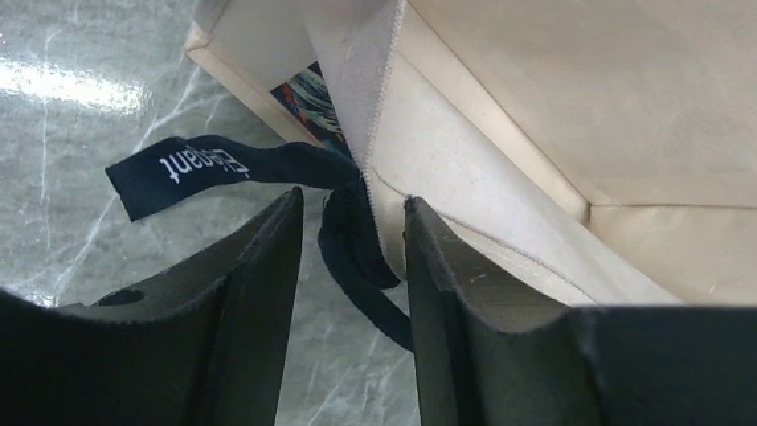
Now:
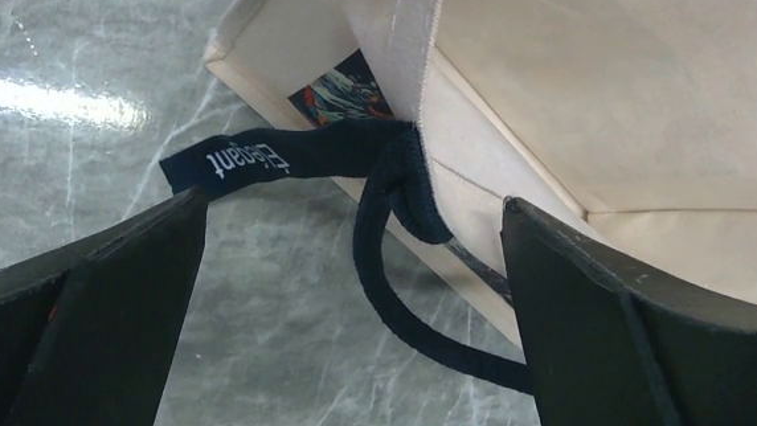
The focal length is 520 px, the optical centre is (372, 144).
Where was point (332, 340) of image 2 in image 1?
[323, 339]
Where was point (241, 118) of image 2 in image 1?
[226, 109]
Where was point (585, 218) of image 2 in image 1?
[586, 211]
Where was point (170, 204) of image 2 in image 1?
on the gripper
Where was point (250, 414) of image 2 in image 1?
hidden
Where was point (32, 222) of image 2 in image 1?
[4, 221]
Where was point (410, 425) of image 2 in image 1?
[404, 424]
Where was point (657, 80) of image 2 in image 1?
[667, 69]
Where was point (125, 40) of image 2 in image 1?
[100, 27]
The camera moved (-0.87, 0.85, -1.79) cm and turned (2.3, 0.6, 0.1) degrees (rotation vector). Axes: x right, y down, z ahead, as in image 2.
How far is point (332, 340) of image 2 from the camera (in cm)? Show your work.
Same point in image 1: (323, 339)
Lens distortion: small
Corrected for the turn = (323, 339) rotated by (-2.3, -0.6, -0.1) degrees = (317, 363)
Shift in y = 363 − 340 = 23 px
Pixels from centre = 363 − 144 = 219 px
Depth = (focal length × move down − pixels from centre × move ahead) / shift = (520 × 0.85 − 219 × (-1.79)) / 23 = (442 − (-392.01)) / 23 = 834.01 / 23 = 36.3 cm
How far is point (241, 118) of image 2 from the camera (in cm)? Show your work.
Same point in image 1: (226, 109)
Lens distortion: small
Corrected for the turn = (226, 109) rotated by (-2.3, -0.6, -0.1) degrees = (220, 130)
Shift in x = 220 − 241 = -21 px
Pixels from centre = 220 − 372 = -152 px
Depth = (focal length × move right − pixels from centre × move ahead) / shift = (520 × (-0.87) − (-152) × (-1.79)) / (-21) = (-452.4 − 272.08) / (-21) = -724.48 / (-21) = 34.5 cm
